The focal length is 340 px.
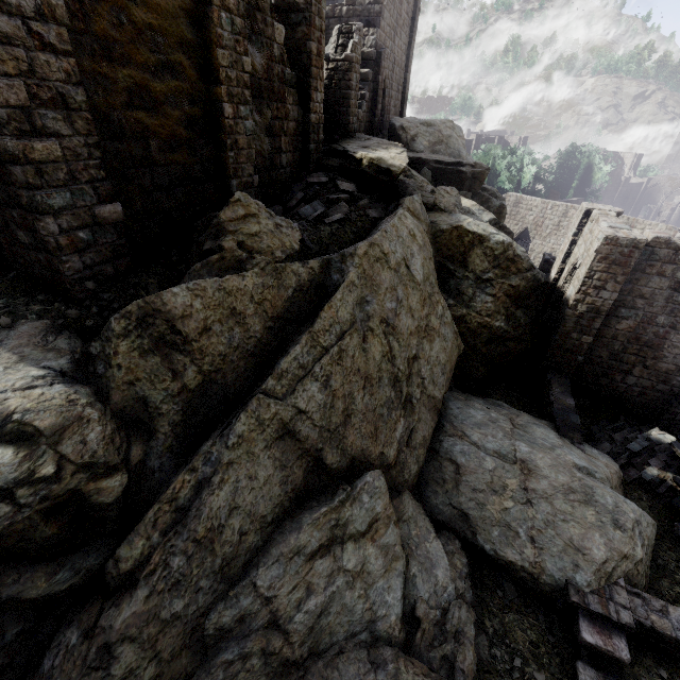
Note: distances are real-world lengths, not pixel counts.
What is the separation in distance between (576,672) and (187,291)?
10794 millimetres

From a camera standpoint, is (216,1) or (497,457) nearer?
(216,1)

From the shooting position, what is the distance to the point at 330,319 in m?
7.66

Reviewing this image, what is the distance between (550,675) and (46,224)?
12.6 metres

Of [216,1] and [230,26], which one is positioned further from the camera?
[230,26]

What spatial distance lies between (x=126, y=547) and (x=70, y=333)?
3.49m

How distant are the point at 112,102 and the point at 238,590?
8.37 metres

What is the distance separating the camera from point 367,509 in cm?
701

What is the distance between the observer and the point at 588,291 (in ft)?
43.4

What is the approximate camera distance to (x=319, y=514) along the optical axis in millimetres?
6254

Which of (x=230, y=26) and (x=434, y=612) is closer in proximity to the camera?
(x=434, y=612)

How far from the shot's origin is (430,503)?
9.84m

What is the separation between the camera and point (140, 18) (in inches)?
237

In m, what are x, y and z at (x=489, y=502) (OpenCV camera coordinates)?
(4.14, 4.50, 9.44)

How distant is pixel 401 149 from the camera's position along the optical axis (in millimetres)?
15289

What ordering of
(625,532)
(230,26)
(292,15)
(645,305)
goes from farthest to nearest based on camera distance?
1. (645,305)
2. (292,15)
3. (625,532)
4. (230,26)

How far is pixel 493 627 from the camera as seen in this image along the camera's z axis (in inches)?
305

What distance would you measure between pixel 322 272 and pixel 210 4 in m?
5.90

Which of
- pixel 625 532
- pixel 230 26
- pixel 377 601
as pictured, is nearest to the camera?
pixel 377 601

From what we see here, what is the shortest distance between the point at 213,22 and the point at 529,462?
44.2ft

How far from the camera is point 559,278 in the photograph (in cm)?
1759

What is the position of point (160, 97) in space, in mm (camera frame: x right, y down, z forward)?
(-3544, -4806, 6730)

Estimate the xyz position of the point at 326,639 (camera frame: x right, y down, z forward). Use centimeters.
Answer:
(-22, 506, 575)
